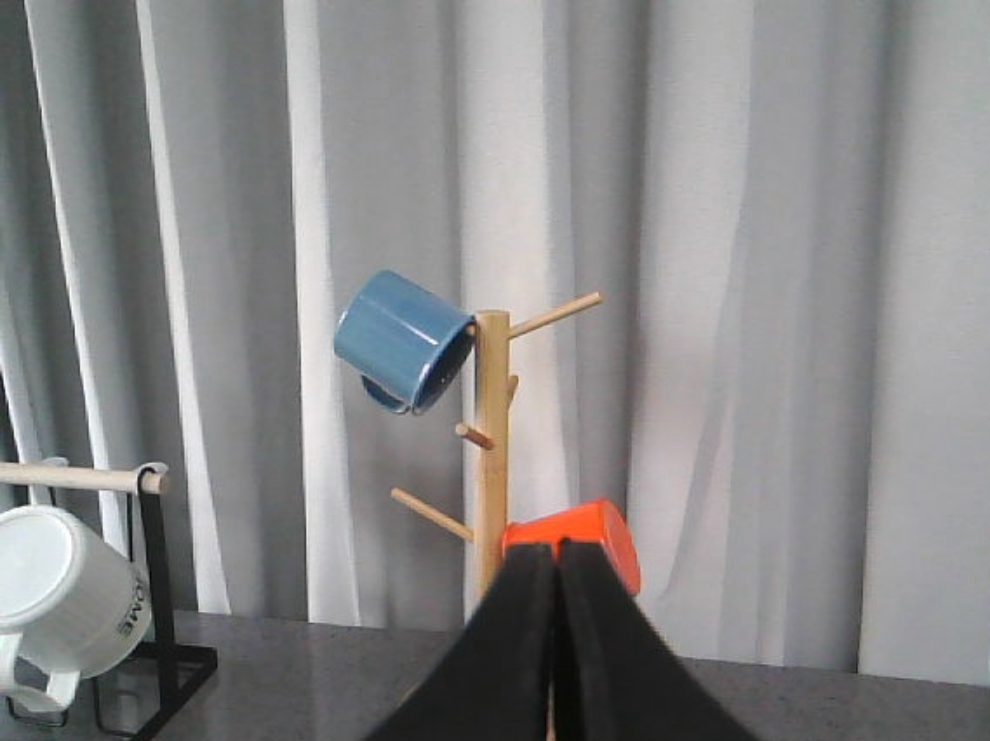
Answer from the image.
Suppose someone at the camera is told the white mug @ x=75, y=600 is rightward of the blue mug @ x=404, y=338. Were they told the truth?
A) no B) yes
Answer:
A) no
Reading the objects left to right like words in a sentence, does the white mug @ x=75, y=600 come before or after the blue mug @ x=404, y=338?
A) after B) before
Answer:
B) before
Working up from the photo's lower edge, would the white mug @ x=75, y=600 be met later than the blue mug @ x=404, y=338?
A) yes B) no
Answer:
B) no
